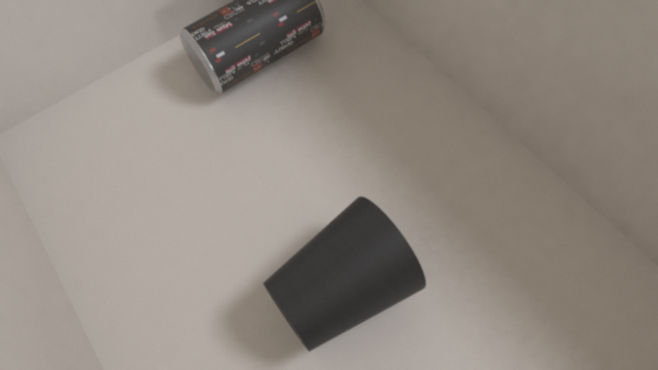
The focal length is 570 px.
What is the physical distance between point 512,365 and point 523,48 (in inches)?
8.91

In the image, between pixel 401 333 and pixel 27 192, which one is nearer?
pixel 401 333

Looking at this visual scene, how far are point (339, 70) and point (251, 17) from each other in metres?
0.097

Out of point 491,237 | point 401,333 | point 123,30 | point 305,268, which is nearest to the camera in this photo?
point 305,268

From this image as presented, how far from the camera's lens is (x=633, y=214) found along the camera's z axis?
416 millimetres

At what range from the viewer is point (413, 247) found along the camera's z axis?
450 mm

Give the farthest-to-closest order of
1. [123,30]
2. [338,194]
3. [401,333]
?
1. [123,30]
2. [338,194]
3. [401,333]

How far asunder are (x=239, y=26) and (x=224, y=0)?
0.362 ft

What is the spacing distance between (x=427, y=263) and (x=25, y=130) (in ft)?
1.294

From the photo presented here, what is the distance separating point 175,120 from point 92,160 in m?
0.082

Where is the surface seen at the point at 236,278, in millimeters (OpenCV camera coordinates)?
(-72, 74, 450)

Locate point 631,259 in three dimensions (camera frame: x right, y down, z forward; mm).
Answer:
(226, 56, 429)

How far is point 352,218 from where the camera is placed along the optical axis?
0.387 metres

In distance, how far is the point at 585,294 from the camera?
42.0 centimetres

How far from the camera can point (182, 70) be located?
0.563m

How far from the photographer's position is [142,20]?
549 millimetres

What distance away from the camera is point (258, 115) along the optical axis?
0.527 metres

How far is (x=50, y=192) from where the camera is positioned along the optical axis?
1.661 ft

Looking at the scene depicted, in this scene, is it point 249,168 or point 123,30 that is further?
point 123,30

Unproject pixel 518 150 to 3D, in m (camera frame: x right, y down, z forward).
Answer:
(0.160, -0.029, 0.484)

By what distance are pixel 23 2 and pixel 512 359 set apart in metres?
0.471

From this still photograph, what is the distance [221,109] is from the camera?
535 mm
